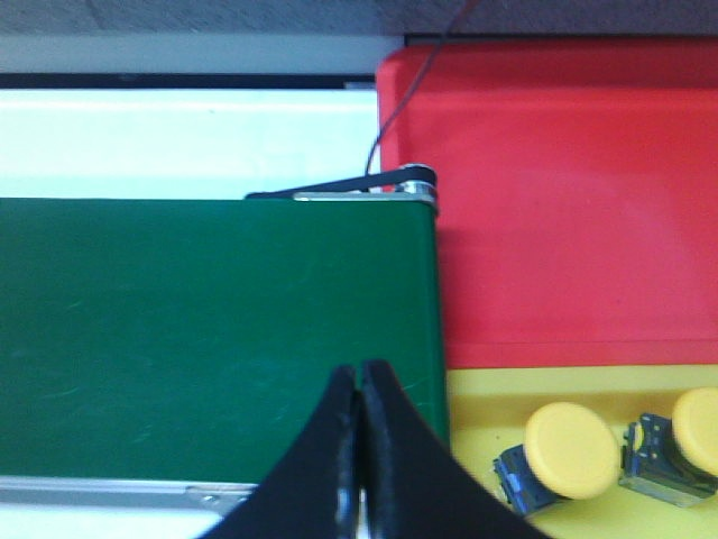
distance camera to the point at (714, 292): 0.345 metres
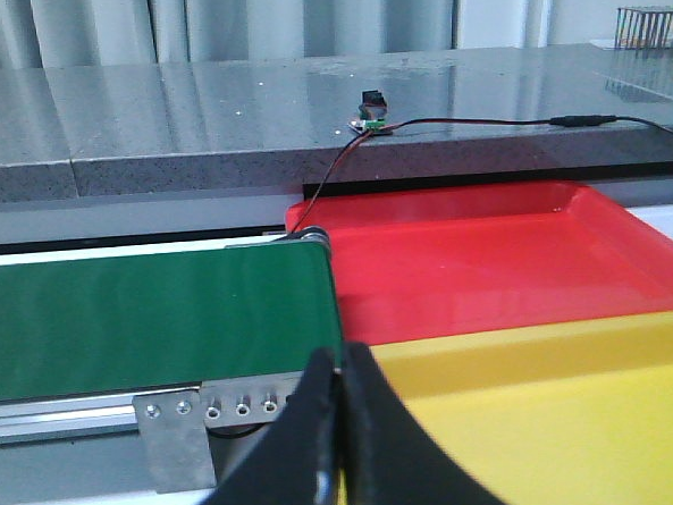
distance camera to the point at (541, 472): 0.316 metres
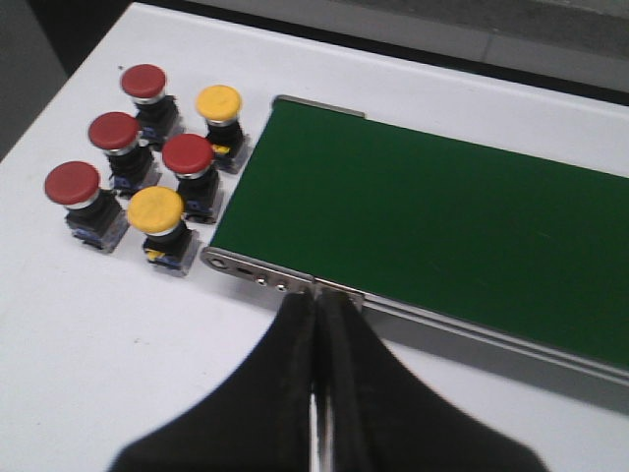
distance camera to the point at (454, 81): 0.518 metres
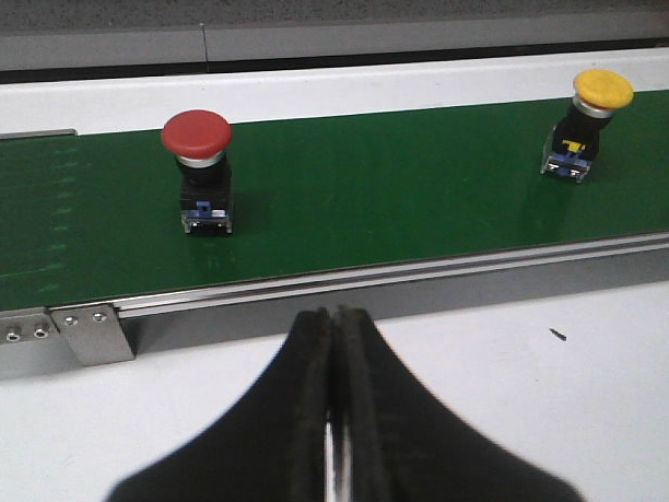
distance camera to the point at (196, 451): 0.066 metres
